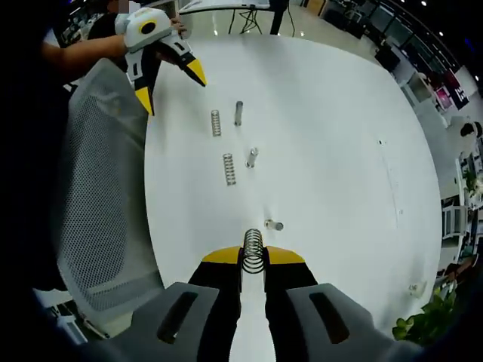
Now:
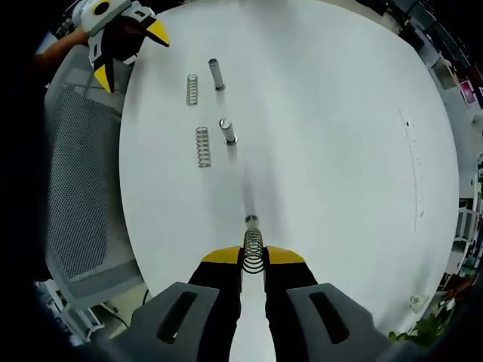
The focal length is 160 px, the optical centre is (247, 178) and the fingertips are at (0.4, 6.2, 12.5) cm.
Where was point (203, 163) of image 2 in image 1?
[230, 181]
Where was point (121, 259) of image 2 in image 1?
[144, 270]
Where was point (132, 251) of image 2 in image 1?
[155, 262]
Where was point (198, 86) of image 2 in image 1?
[220, 120]
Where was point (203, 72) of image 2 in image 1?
[222, 107]
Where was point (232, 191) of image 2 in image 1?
[253, 204]
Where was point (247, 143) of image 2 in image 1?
[262, 167]
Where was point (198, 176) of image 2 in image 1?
[225, 193]
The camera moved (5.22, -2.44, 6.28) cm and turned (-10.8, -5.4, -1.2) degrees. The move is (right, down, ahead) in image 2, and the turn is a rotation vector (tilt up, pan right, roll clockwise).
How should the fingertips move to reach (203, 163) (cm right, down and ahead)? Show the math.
Match in image 1: (230, 181)
Lens distortion: small
With the camera's turn undone = (230, 181) rotated by (10.8, 5.4, 1.2) degrees = (245, 150)
Disparity in x = 245 - 203 = 42 px
Pixels from centre = 245 - 247 = -2 px
Depth = (focal length * move right - pixels from centre * move ahead) / disparity = (160 * 5.22 - (-2) * 6.28) / 42 = (835.2 - (-12.56)) / 42 = 847.76 / 42 = 20.2 cm
Right of the camera ≈ -5.7 cm
Down from the camera ≈ -2.0 cm
Offset = (right, down, depth) - fingertips = (-5.7, -2.0, 20.2) - (0.4, 6.2, 12.5) = (-6.1, -8.2, 7.7) cm
Would closing now pinch that exact spot? no
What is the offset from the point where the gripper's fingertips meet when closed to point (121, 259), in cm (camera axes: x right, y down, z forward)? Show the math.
Match in image 1: (144, 270)
Lens distortion: too large to triangulate
Depth ≈ 18.6 cm
Right of the camera ≈ -21.8 cm
Down from the camera ≈ 14.0 cm
Offset = (right, down, depth) - fingertips = (-21.8, 14.0, 18.6) - (0.4, 6.2, 12.5) = (-22.2, 7.8, 6.1) cm
Would closing now pinch that exact spot? no
